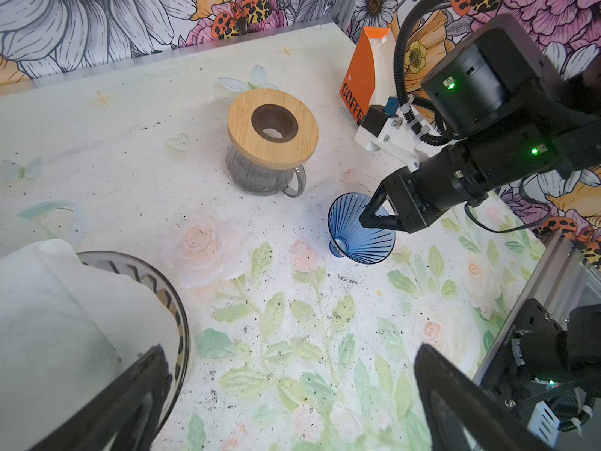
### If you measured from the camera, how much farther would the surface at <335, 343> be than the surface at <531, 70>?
16.3 cm

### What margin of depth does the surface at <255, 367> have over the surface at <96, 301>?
16.3 cm

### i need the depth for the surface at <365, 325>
36.9 cm

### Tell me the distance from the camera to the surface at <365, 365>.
34.8 cm

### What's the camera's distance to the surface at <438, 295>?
42.3 cm

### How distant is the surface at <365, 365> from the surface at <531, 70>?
33.4 cm

